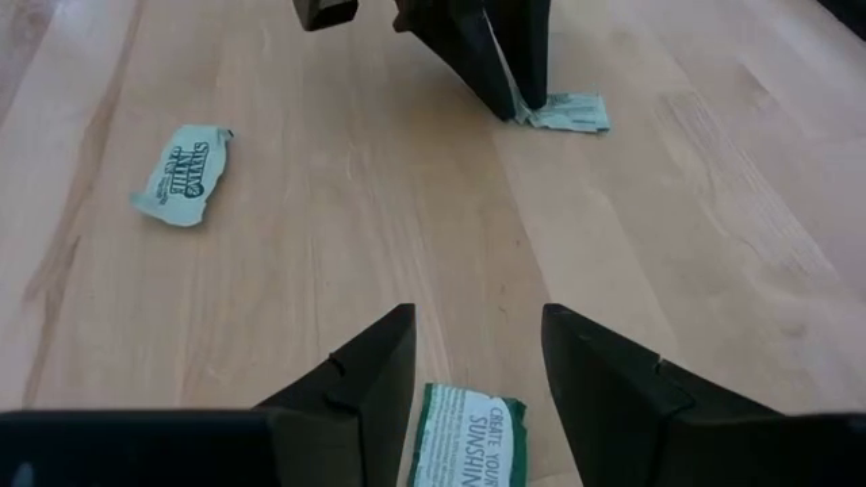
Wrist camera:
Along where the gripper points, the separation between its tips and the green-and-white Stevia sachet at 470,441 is 2 centimeters.
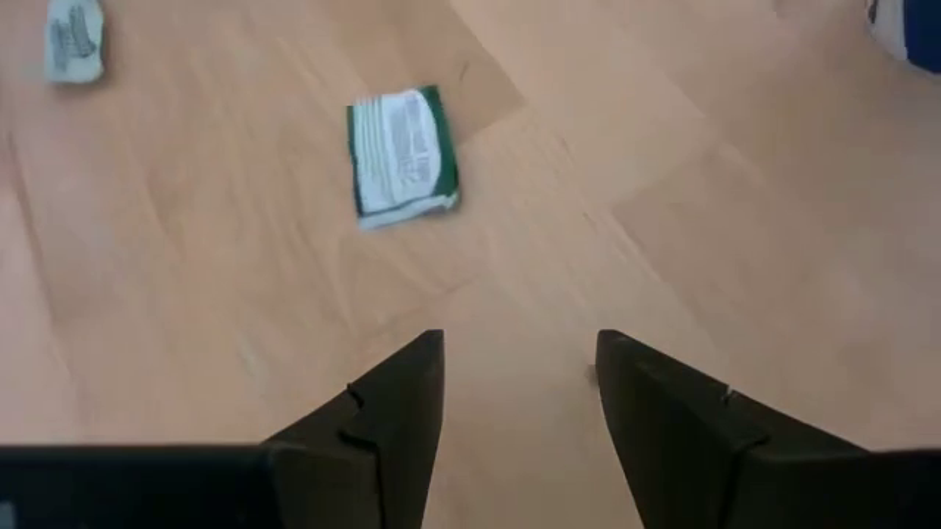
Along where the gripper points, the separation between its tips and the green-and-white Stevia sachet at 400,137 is 8 centimeters.
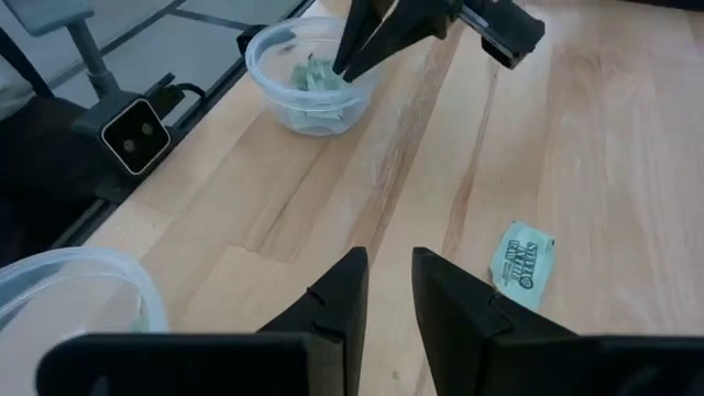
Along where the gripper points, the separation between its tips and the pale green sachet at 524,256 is 10 centimeters.
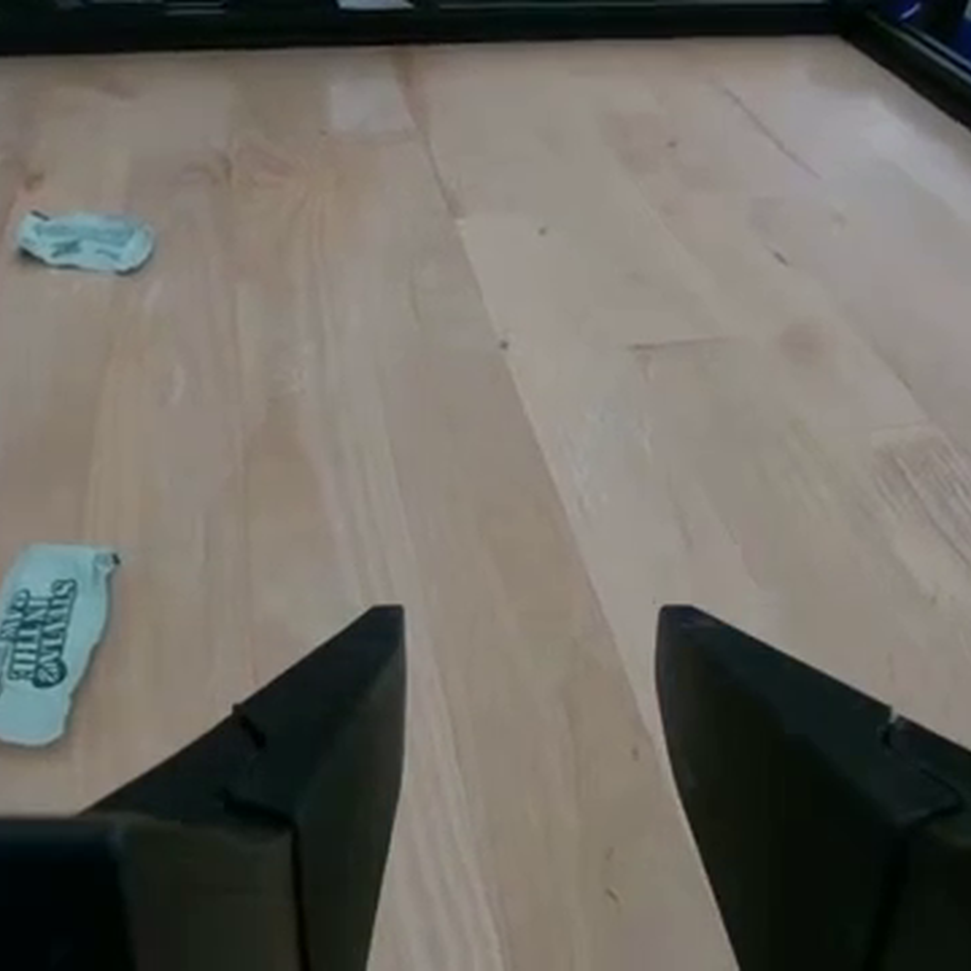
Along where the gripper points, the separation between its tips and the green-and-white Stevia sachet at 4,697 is 8 centimeters.
